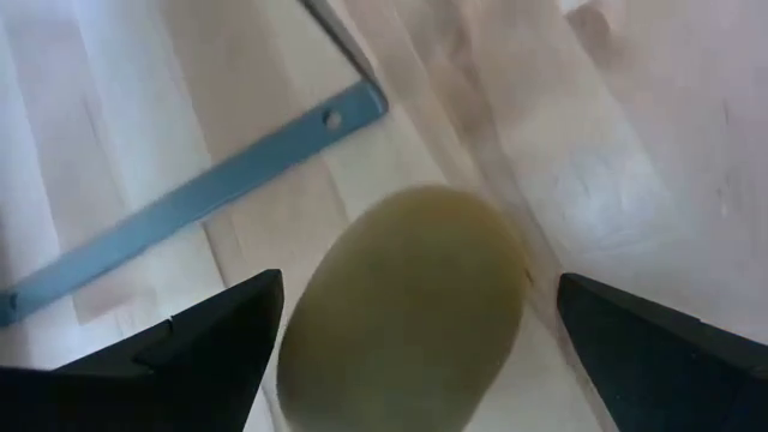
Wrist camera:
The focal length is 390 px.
- lateral offset of the brown kiwi at column 408, row 313 from the gripper fingers?
- left by 0.4 centimetres
- What's the vertical misalignment between the gripper heading and the brown kiwi at column 408, row 313, seen in the wrist cam?
- down by 0.5 centimetres
- Find the depth of the brown kiwi at column 408, row 313.
- 10.5 centimetres
